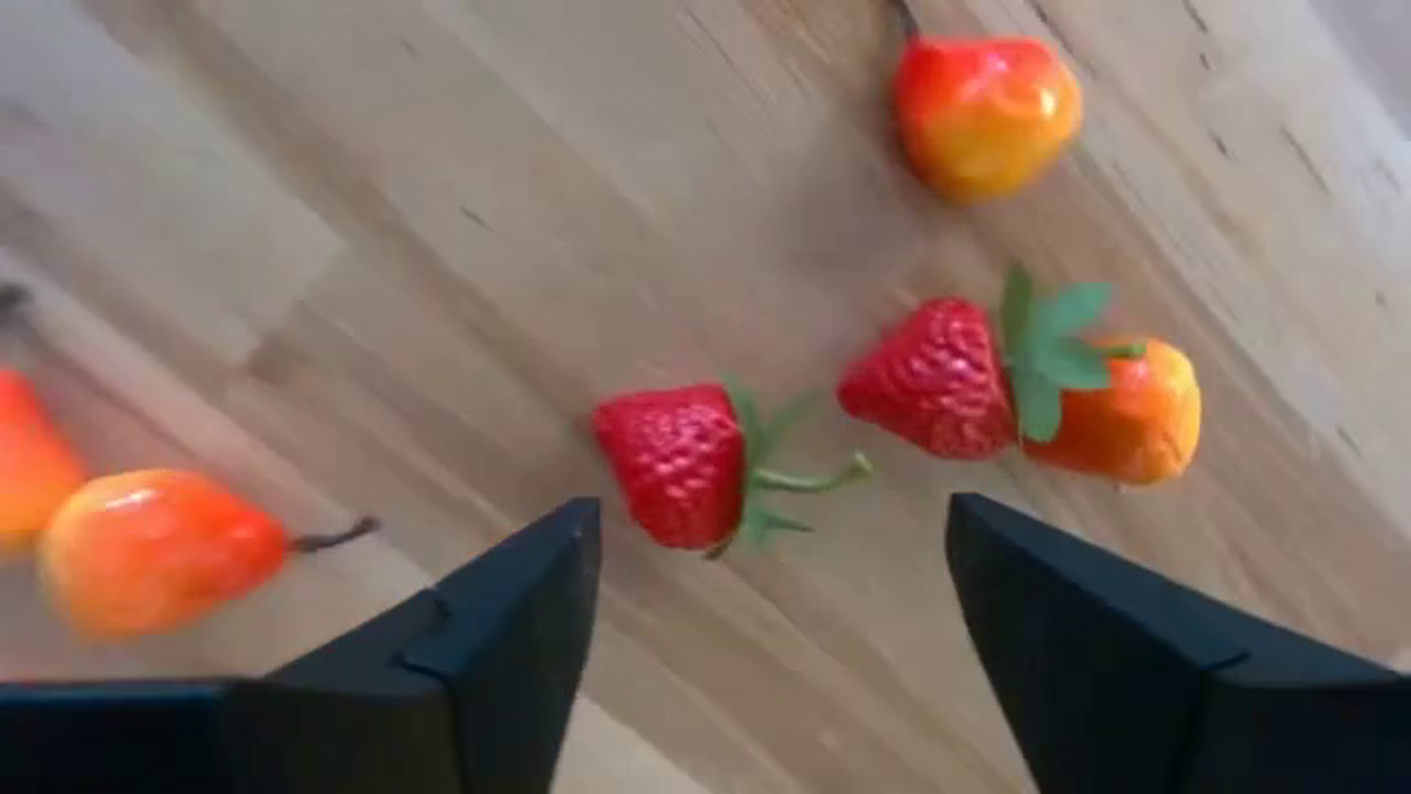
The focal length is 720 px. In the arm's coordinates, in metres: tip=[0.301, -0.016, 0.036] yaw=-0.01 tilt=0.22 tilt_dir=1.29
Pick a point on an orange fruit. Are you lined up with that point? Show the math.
Orange fruit: at (27, 459)
Spot straight below the gripper: (763, 467)
Error right in the picture ≈ -0.132 m
Error up in the picture ≈ 0.004 m
Picture right, in the arm's axes = (cos(yaw), sin(yaw)) = (cos(-0.01), sin(-0.01)) = (1.000, -0.010)
Picture up, in the arm's axes = (-sin(yaw), cos(yaw)) = (0.010, 1.000)
Move = error right × picture right + error up × picture up = -0.132 × (1.000, -0.010) + 0.004 × (0.010, 1.000) = (-0.132, 0.005) m
New position = tip + move = (0.301, -0.016) + (-0.132, 0.005) = (0.169, -0.011) m
Length of the move = √((-0.132)² + 0.005²) = 0.132 m
Lined up (within 0.02 m)? 0.132 ≥ 0.02, so no
